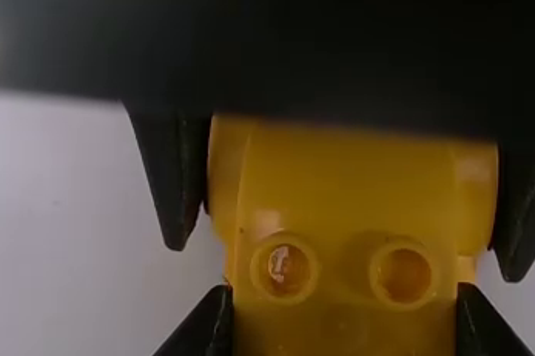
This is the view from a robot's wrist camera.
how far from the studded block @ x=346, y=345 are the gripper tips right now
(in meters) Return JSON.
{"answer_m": 0.015}

